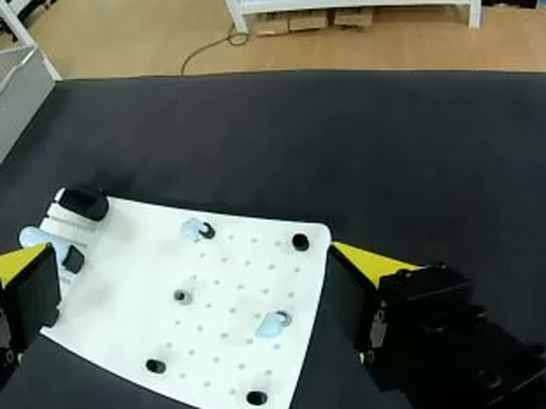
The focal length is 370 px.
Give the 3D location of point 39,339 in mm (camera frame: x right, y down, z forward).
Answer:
(-210, 144, 289)

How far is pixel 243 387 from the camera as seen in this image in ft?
0.792

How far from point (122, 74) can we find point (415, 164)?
1912mm

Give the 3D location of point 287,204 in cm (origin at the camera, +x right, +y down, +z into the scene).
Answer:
(1.2, 0.0, 31.6)

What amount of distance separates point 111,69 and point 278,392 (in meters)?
2.096

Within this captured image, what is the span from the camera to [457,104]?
31.9cm

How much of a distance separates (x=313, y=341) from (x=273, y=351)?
2.9 centimetres

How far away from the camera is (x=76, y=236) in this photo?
0.338 m

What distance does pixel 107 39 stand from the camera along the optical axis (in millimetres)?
2088

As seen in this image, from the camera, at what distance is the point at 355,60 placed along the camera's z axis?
4.710 ft

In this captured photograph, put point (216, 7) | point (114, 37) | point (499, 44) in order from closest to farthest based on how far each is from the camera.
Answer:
1. point (499, 44)
2. point (216, 7)
3. point (114, 37)

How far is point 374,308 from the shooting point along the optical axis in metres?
0.084

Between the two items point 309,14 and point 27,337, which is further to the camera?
point 309,14

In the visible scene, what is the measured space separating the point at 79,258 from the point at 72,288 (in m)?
0.035

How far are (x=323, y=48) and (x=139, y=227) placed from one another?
142.1 cm

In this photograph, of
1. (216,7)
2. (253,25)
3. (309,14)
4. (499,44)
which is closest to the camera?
(499,44)

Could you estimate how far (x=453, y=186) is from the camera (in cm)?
28.4

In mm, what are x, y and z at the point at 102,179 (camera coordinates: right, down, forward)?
(-187, -22, 381)

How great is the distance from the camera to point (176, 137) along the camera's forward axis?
1.263 feet

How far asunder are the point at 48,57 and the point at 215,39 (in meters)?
1.477

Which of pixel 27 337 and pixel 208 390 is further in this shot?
pixel 208 390

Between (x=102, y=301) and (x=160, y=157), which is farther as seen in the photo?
(x=160, y=157)

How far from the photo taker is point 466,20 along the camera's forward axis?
138.6 centimetres
